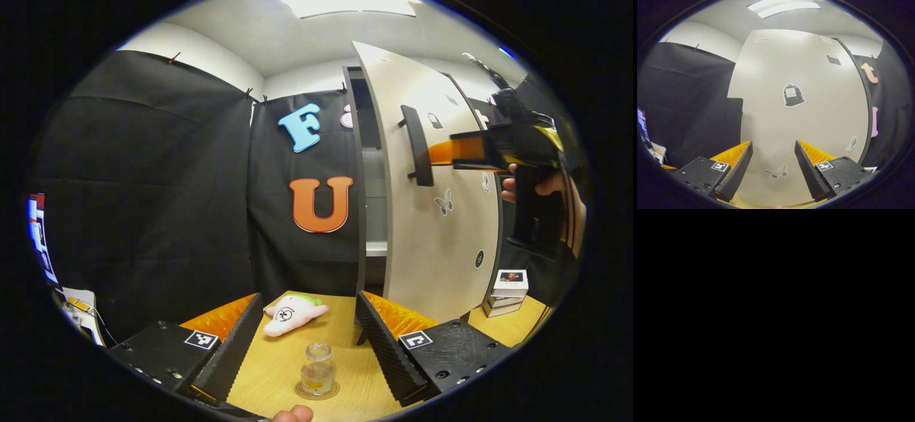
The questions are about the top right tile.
distance pixel (802,164) and pixel (729,155)
Report lengths in cm. Just the number.
=> 9.9
Could you estimate how far pixel (729,155) is from the camera, in cm? Just the number.
=> 9.1
the depth at pixel (714,68), in cm? Just the number.
=> 78.0
Which object, pixel (801,146) or pixel (702,69), has more distance to the camera?
=> pixel (702,69)
